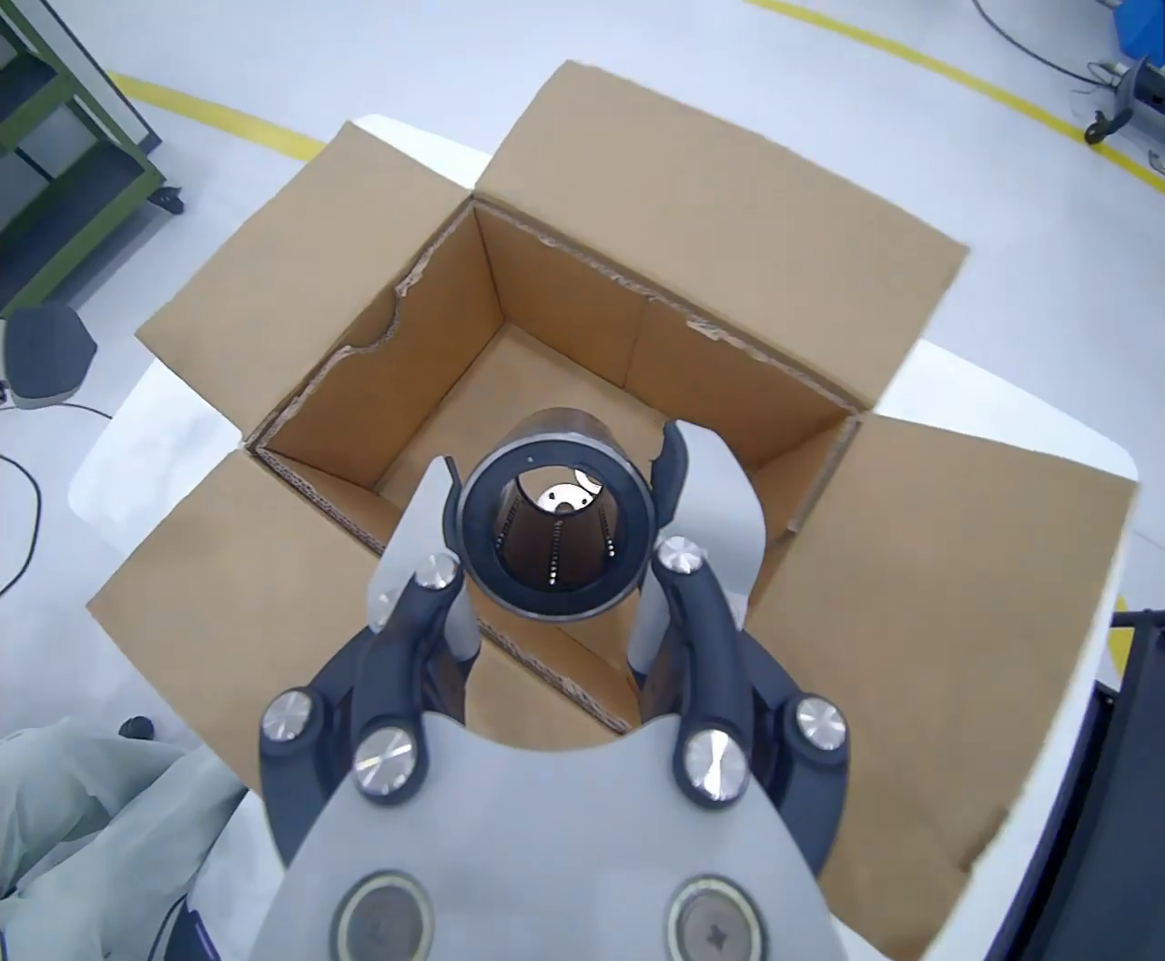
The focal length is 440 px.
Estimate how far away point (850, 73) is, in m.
1.45
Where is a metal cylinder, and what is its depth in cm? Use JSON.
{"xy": [555, 602], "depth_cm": 10.6}
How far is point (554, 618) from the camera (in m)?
0.11
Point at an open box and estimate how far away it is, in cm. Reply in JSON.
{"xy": [729, 227], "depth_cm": 27.6}
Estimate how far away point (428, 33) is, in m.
1.54
